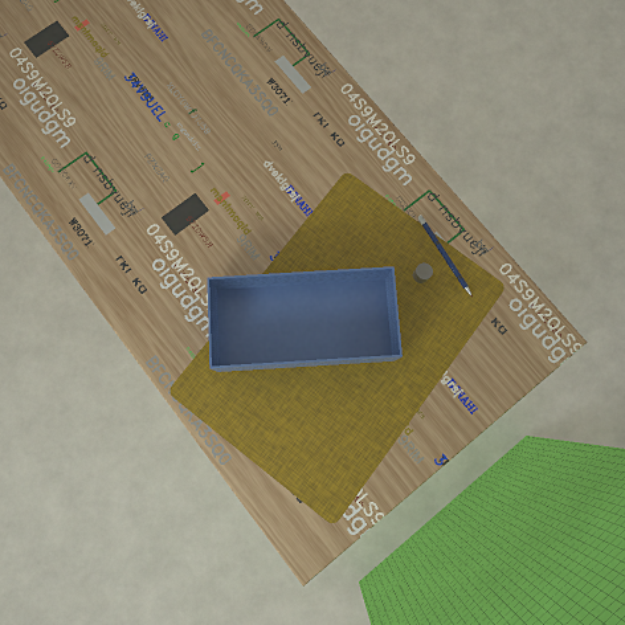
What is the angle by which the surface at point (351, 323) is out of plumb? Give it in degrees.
90°.
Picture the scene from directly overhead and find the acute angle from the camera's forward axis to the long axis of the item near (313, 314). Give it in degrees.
84°.
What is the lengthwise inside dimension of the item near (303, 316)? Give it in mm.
254mm.
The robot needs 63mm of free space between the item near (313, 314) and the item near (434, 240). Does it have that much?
Yes.
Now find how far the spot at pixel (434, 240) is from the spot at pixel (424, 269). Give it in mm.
58mm.
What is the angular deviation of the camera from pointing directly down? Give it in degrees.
10°.
